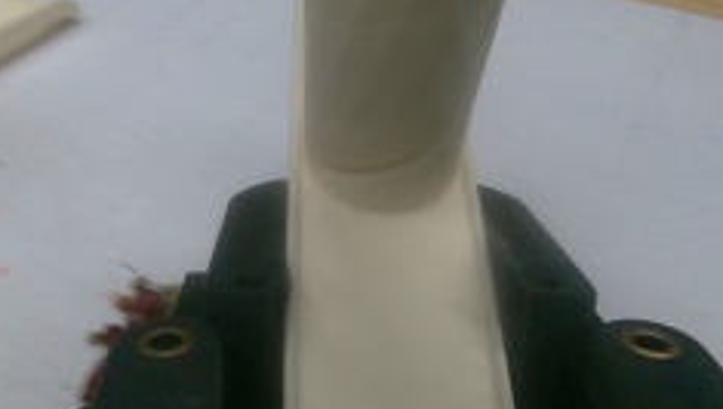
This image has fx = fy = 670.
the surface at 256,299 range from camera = 8.0 cm
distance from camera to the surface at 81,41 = 34.2 cm
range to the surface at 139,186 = 26.6 cm
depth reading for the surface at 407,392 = 8.1 cm
